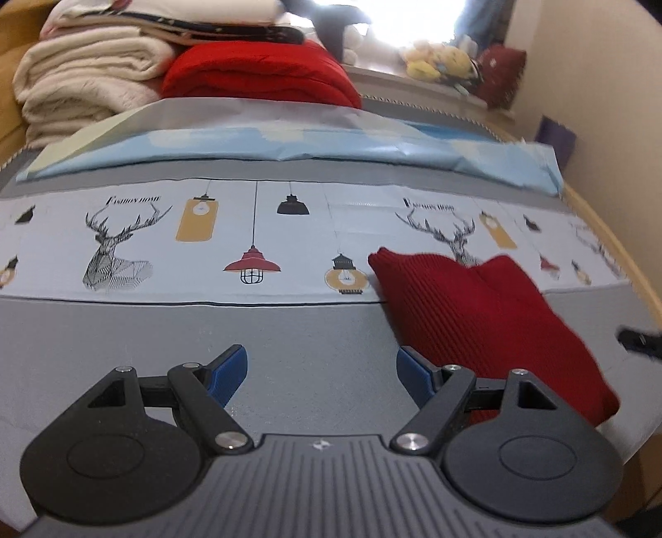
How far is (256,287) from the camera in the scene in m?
0.427

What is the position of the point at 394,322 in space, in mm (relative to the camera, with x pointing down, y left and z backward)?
(61, -96, -418)

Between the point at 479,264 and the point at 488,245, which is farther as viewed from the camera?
the point at 488,245

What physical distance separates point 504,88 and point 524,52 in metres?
0.256

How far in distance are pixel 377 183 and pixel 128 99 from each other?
2.436ft

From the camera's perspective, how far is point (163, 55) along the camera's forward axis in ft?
2.131

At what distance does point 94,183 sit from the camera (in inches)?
22.27

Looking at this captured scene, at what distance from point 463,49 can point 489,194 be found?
1.426 meters

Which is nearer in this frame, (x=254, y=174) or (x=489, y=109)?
(x=254, y=174)

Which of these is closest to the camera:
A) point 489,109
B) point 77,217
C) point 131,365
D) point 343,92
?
point 131,365

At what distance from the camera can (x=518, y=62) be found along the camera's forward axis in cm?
107.2

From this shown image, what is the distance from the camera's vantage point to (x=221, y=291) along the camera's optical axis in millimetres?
413

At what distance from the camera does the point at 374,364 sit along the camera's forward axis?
36.9 cm

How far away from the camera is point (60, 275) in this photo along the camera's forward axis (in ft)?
1.237

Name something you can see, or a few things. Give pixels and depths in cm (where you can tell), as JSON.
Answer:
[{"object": "folded red garment", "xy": [476, 315]}, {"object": "bed sheet", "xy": [290, 248], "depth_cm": 49.0}]

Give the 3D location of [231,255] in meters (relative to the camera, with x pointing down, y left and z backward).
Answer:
(-0.035, 0.144, -0.463)

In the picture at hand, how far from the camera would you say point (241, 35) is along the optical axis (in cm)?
69.0

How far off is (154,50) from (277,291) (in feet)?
2.739
